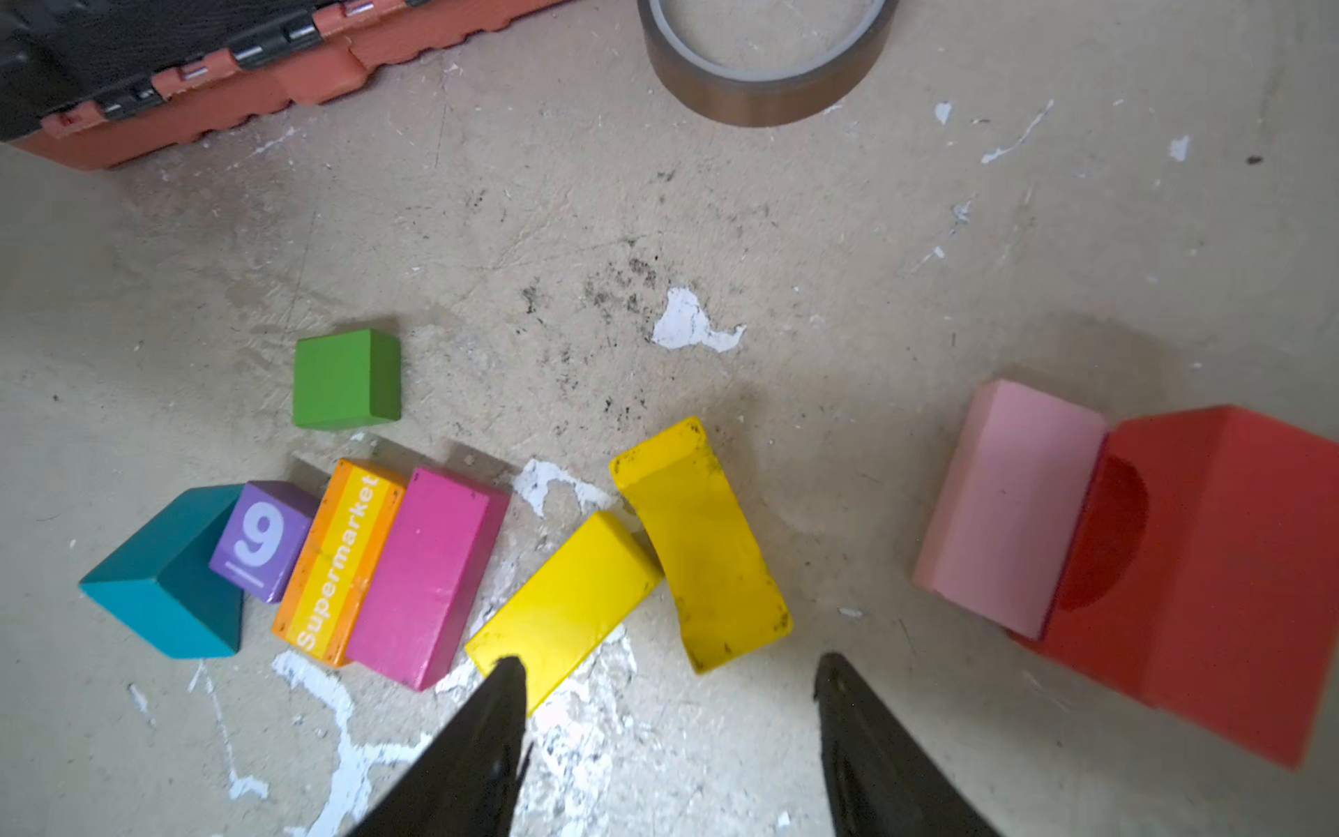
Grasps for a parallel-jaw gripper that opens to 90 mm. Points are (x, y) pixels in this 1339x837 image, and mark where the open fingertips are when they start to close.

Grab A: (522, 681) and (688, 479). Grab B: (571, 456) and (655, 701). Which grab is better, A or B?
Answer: B

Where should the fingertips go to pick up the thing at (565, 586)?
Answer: [[615, 444], [718, 676]]

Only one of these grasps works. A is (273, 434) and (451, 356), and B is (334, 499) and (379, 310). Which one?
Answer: A

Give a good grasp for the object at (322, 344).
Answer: [[289, 401], [430, 367]]

